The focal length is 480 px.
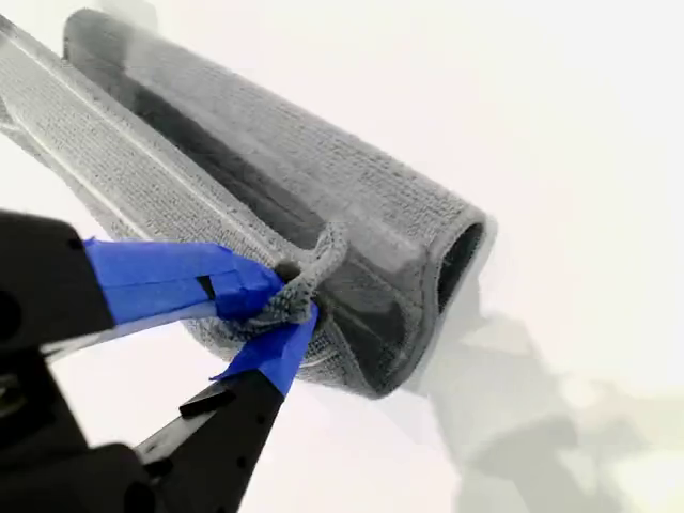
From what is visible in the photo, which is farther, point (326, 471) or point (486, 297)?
point (326, 471)

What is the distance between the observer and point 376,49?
19.8 cm

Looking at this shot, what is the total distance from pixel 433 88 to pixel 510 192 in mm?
50

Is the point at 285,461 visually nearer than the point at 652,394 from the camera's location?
No

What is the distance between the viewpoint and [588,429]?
0.543 ft

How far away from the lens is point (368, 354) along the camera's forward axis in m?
0.180

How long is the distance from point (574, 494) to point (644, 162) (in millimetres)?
115

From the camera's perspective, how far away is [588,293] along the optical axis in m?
0.160

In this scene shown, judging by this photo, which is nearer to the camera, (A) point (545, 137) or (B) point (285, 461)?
(A) point (545, 137)

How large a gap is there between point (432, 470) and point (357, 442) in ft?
0.139

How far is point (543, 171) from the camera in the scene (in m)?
0.164

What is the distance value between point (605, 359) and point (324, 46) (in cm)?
16.8

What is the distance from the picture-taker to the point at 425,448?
211 mm

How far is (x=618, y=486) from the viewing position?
0.162 meters

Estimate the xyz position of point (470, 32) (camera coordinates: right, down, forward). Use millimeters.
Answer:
(44, -79, 172)

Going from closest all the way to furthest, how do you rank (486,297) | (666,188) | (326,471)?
(666,188) < (486,297) < (326,471)

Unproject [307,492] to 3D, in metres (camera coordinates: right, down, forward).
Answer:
(-0.022, 0.132, 0.271)

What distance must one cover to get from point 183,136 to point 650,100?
201 mm

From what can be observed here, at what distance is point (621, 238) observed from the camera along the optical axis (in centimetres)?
15.2

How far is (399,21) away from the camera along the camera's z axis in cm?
19.0

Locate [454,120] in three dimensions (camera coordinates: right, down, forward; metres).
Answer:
(0.041, -0.051, 0.181)

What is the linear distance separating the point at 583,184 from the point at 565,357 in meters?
0.059

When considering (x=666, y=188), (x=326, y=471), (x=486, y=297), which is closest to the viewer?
(x=666, y=188)
